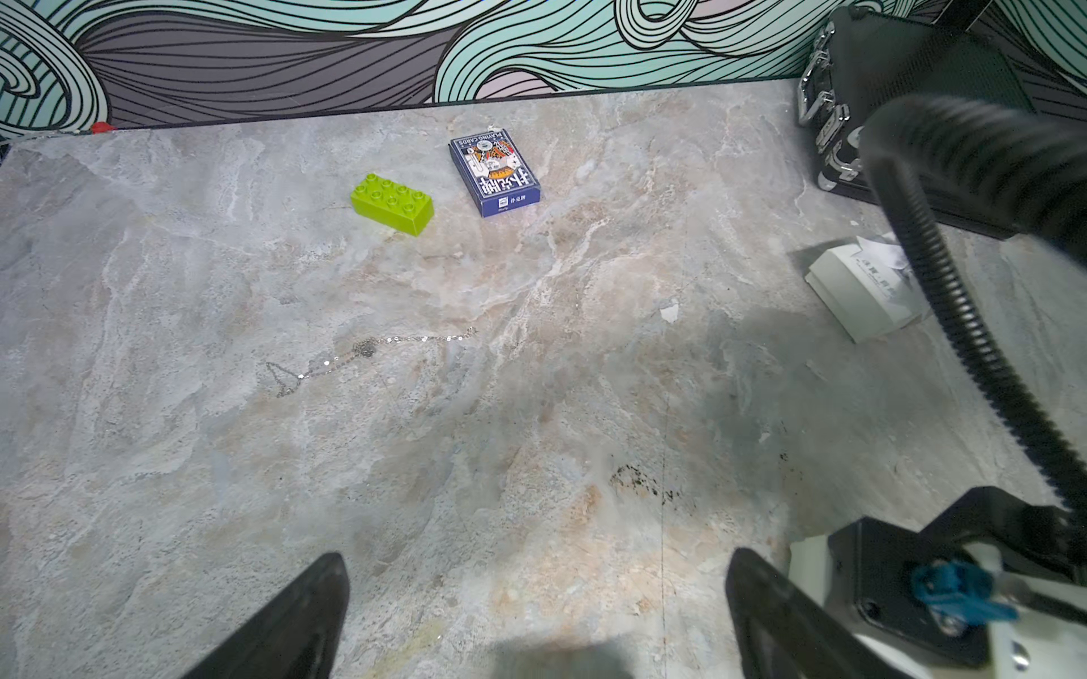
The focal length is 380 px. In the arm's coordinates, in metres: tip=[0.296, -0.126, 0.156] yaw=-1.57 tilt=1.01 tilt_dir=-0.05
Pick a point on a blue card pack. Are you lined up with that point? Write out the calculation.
Blue card pack: at (500, 180)
Spot straight below the gripper: (518, 579)
Gap right in the picture ~ -0.024 m
Gap up in the picture ~ 0.306 m
Picture right, in the arm's axes = (cos(yaw), sin(yaw)) = (cos(-1.57), sin(-1.57)) = (0.001, -1.000)
Picture up, in the arm's axes = (-sin(yaw), cos(yaw)) = (1.000, 0.001)
Move = gap right * picture right + gap up * picture up = -0.024 * (0.001, -1.000) + 0.306 * (1.000, 0.001) = (0.306, 0.024) m
Target = tip + move = (0.296, -0.126) + (0.306, 0.024) = (0.602, -0.102) m
Length of the move = sqrt(0.306**2 + 0.024**2) = 0.307 m
Lined up (within 0.02 m)? 0.307 >= 0.02, so no
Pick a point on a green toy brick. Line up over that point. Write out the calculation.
Green toy brick: at (398, 206)
Spot straight below the gripper: (518, 579)
Gap right in the picture ~ -0.112 m
Gap up in the picture ~ 0.266 m
Picture right, in the arm's axes = (cos(yaw), sin(yaw)) = (cos(-1.57), sin(-1.57)) = (0.001, -1.000)
Picture up, in the arm's axes = (-sin(yaw), cos(yaw)) = (1.000, 0.001)
Move = gap right * picture right + gap up * picture up = -0.112 * (0.001, -1.000) + 0.266 * (1.000, 0.001) = (0.266, 0.112) m
Target = tip + move = (0.296, -0.126) + (0.266, 0.112) = (0.562, -0.014) m
Length of the move = sqrt(0.266**2 + 0.112**2) = 0.289 m
Lined up before moving (within 0.02 m)? 0.289 >= 0.02, so no
